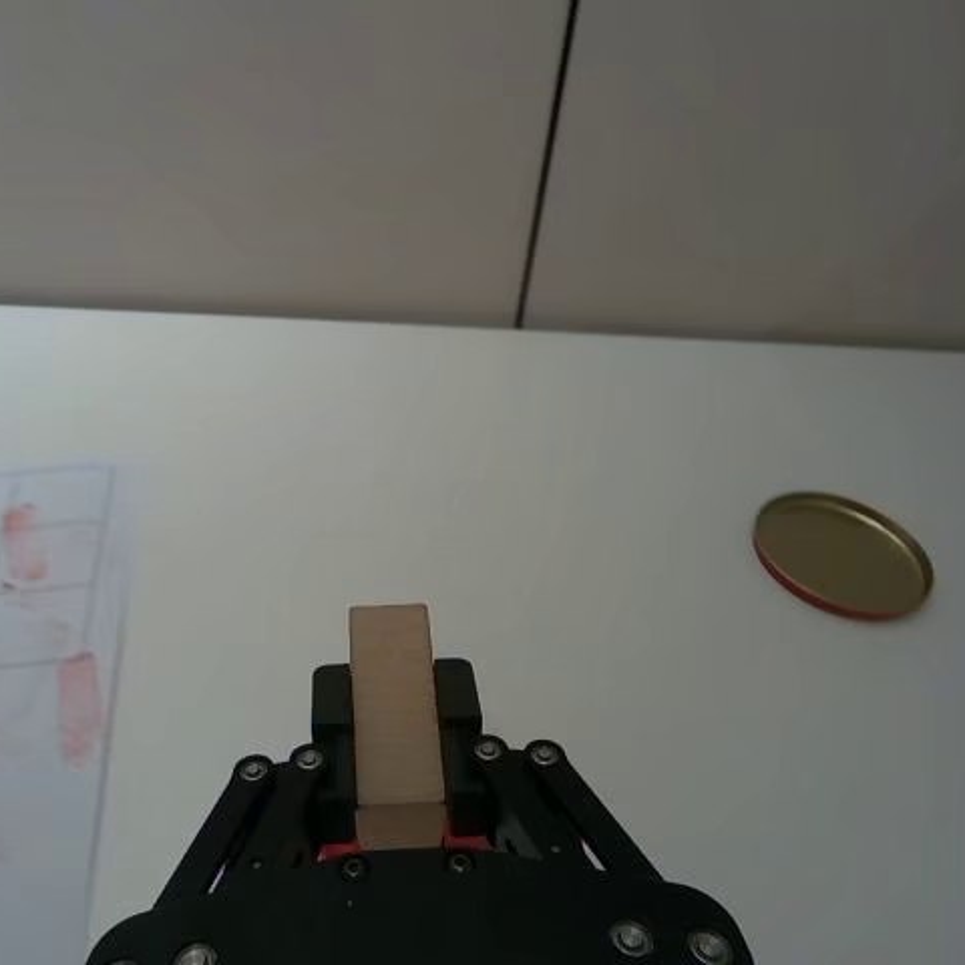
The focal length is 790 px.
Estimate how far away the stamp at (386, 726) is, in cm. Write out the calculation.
Physical span ~ 1.8 cm
Opposite edges: (351, 728), (440, 724)
Apparent span = sqrt((440 - 351)**2 + (728 - 724)**2) = 89 px
Distance from the camera = focal length * physical span / apparent span = 790 * 1.8 / 89 = 16.0 cm
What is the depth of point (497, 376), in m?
0.368
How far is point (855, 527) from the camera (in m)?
0.310
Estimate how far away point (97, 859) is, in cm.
22.2
